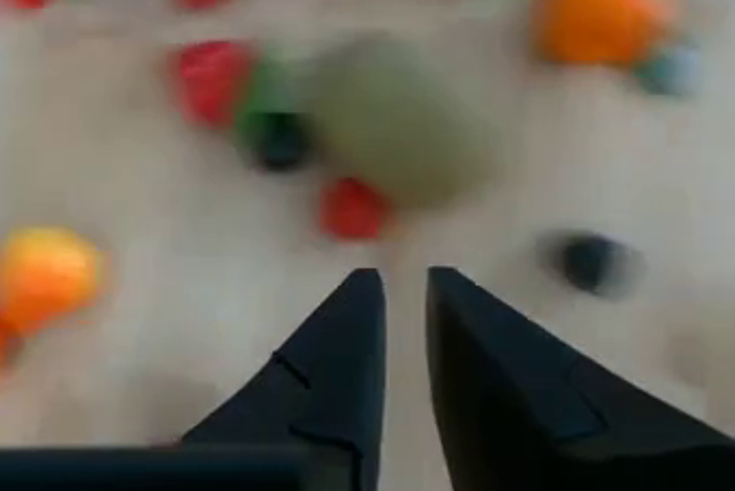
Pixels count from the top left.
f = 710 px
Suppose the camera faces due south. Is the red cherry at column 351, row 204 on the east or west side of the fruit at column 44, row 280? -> west
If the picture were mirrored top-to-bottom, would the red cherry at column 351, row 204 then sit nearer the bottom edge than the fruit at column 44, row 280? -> yes
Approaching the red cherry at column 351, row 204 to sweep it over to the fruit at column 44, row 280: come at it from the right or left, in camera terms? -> right
